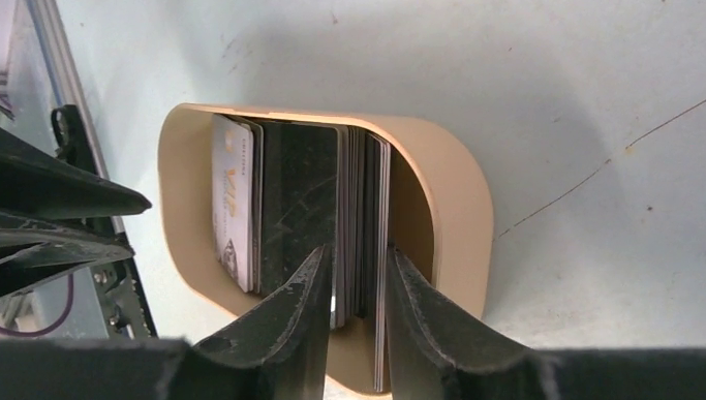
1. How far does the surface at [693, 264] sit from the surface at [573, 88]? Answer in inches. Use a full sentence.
The straight-line distance between the surface at [573, 88] and the surface at [693, 264] is 2.4 inches.
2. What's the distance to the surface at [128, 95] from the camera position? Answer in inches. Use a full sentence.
The surface at [128, 95] has a depth from the camera of 15.0 inches.
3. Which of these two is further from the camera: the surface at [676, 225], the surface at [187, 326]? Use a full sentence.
Between the surface at [676, 225] and the surface at [187, 326], the one lying at greater depth is the surface at [187, 326].
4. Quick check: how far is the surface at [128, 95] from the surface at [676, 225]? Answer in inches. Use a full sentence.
The actual distance between the surface at [128, 95] and the surface at [676, 225] is close to 15.5 inches.
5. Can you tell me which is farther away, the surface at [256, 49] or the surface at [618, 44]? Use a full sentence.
Comparing the surface at [256, 49] with the surface at [618, 44], the object at greater depth is the surface at [256, 49].
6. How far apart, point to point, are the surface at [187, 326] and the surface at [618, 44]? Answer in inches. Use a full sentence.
The actual distance between the surface at [187, 326] and the surface at [618, 44] is close to 13.9 inches.
